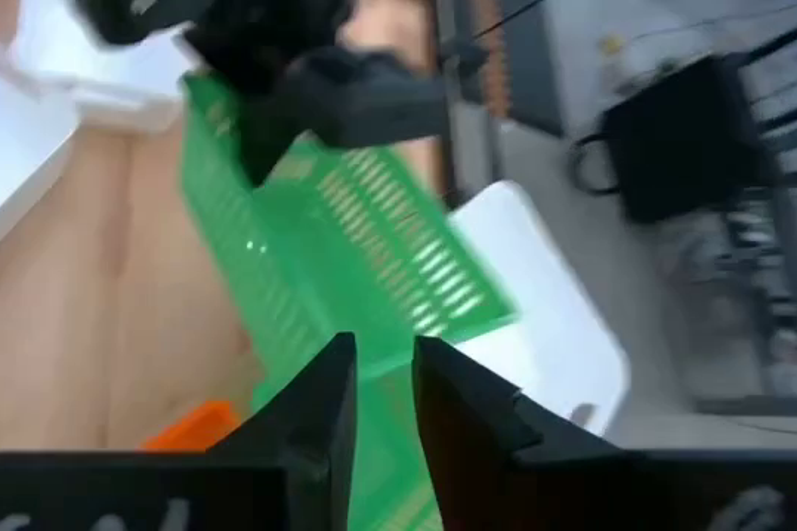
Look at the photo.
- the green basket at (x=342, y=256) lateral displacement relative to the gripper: 1.2cm left
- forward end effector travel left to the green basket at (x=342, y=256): 18.2cm
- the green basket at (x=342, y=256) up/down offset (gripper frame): 4.1cm down
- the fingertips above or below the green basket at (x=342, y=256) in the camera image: below
